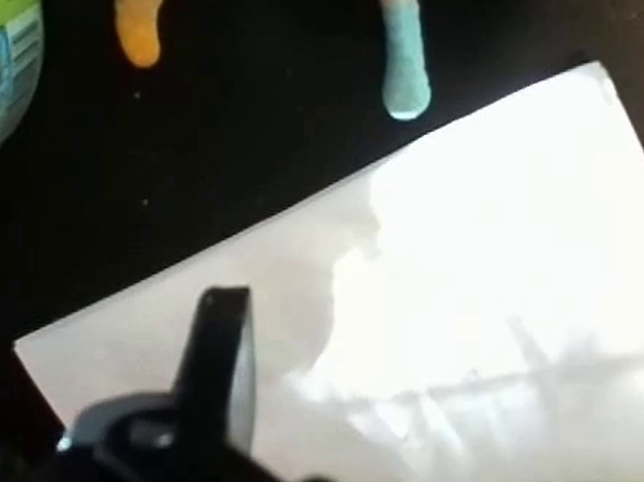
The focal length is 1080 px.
the square white paper napkin at (484, 305) observed depth - 11 inches
pixel (336, 113) distance from pixel (481, 223) - 2 inches
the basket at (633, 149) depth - no basket visible
